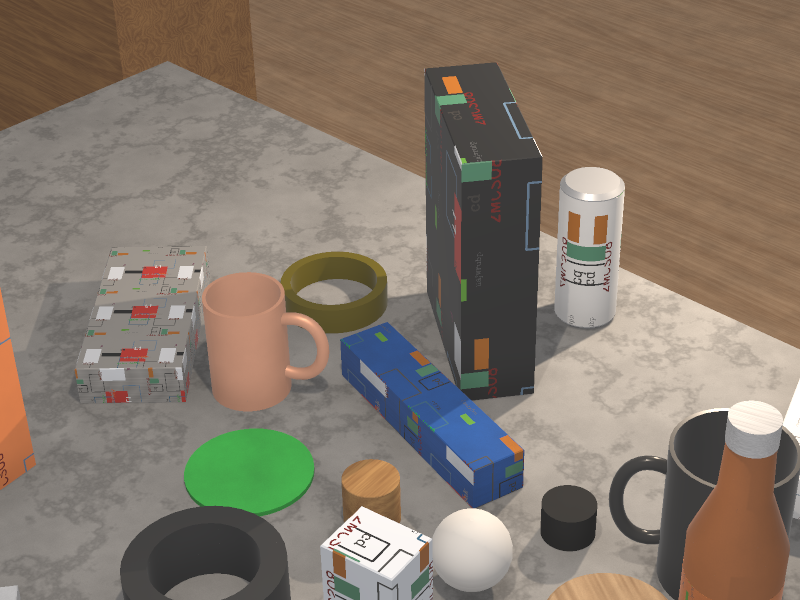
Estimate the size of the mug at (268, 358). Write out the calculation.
Physical size ~ 10.6 cm
Edges: (259, 273), (274, 404)
Size in pixels = sqrt((274 - 259)**2 + (404 - 273)**2) = 132 px
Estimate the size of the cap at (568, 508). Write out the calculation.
Physical size ~ 4.7 cm
Edges: (567, 550), (570, 485)
Size in pixels = sqrt((570 - 567)**2 + (550 - 485)**2) = 65 px
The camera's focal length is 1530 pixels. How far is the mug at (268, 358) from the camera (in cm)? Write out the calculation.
Distance from the camera = focal length * physical size / size in pixels = 1530 * 10.6 / 132 = 122.9 cm
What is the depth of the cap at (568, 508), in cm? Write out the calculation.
Distance from the camera = focal length * physical size / size in pixels = 1530 * 4.7 / 65 = 110.6 cm
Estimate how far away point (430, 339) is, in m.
1.31
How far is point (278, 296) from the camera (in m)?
1.22
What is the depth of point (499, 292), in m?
1.18
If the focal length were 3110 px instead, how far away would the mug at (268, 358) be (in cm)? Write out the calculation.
Distance from the camera = focal length * physical size / size in pixels = 3110 * 10.6 / 132 = 249.7 cm
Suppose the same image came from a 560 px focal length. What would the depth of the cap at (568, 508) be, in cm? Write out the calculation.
Distance from the camera = focal length * physical size / size in pixels = 560 * 4.7 / 65 = 40.5 cm
